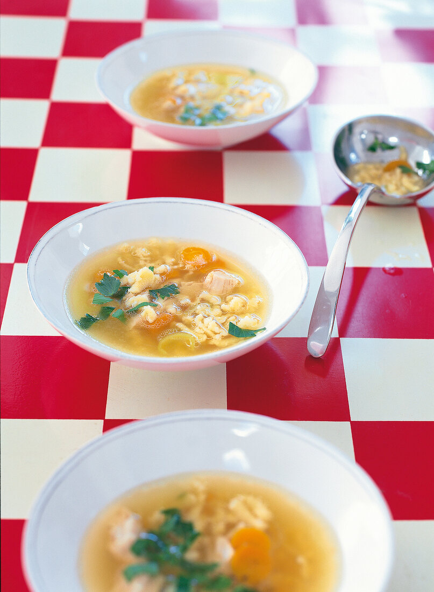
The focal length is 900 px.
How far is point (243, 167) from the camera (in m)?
0.88
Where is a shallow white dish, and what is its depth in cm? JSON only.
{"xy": [180, 226], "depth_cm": 73.8}
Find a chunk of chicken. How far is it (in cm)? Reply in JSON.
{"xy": [124, 534], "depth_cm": 55.1}
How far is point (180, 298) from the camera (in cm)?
69.5
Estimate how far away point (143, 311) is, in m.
0.67
